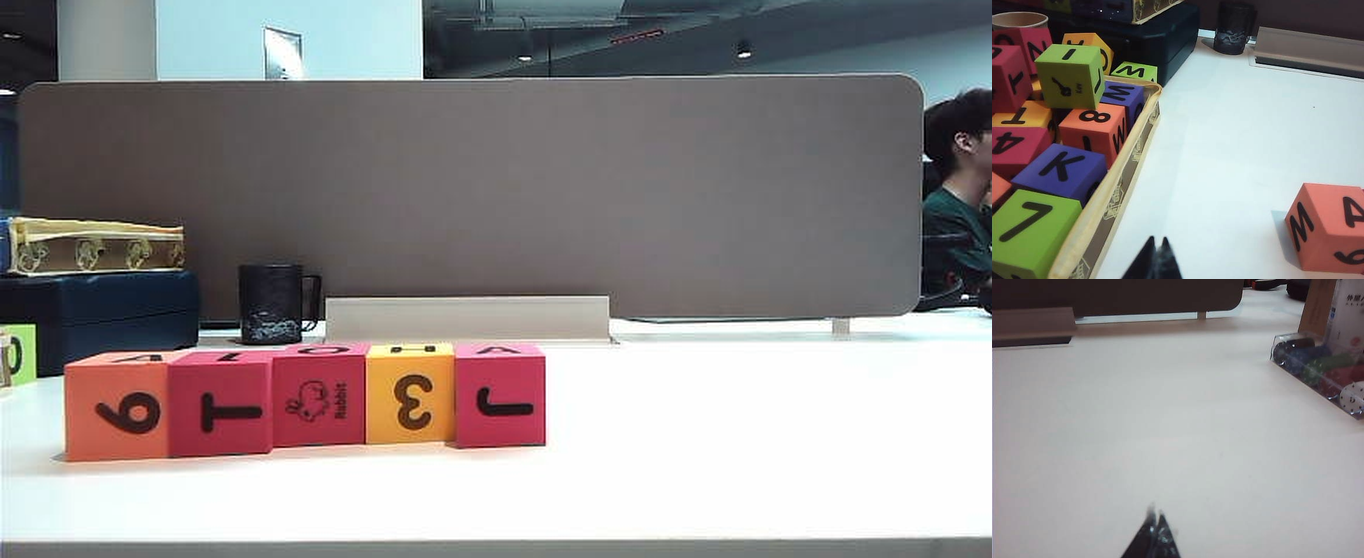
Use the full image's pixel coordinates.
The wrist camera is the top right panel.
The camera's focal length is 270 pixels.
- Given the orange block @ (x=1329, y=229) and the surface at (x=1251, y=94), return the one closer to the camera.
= orange block @ (x=1329, y=229)
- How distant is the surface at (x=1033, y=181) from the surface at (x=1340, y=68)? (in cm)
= 64.0
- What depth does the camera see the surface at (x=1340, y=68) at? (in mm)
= 591
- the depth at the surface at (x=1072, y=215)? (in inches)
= 6.9
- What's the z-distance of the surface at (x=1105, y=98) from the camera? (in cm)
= 29.9
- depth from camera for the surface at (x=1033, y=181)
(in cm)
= 19.8
